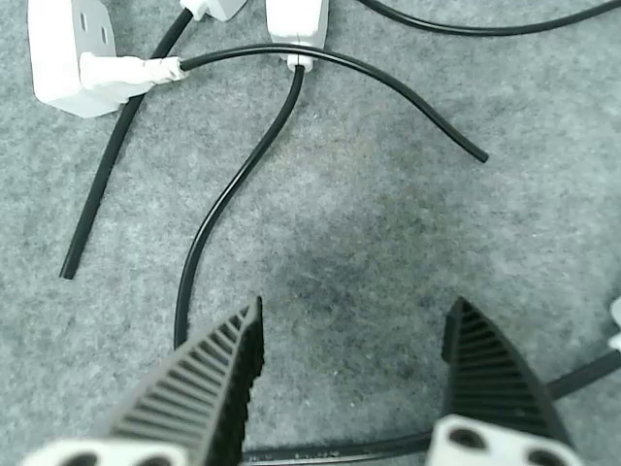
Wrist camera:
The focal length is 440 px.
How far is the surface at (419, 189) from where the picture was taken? About 6.7 in.
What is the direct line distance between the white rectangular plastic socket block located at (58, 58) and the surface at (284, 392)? My estimate is 6.0 in.
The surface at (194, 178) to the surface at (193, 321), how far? 2.3 in or so.
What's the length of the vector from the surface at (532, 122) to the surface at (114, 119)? 6.9 in
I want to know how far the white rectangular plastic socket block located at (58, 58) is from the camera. Close to 6.7 in.
